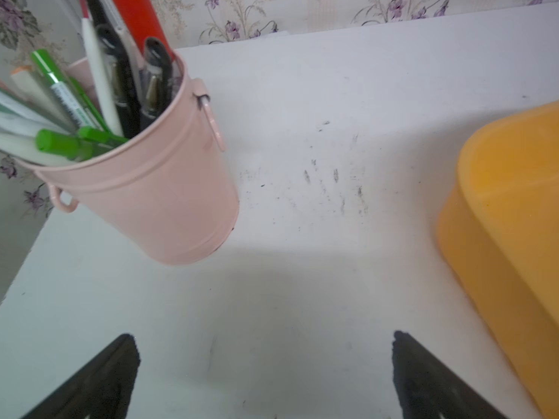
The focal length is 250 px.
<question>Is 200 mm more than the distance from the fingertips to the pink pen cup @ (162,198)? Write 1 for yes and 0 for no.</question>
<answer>1</answer>
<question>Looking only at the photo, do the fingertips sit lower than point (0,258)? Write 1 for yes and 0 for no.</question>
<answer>1</answer>
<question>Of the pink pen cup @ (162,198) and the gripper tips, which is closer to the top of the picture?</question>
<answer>the pink pen cup @ (162,198)</answer>
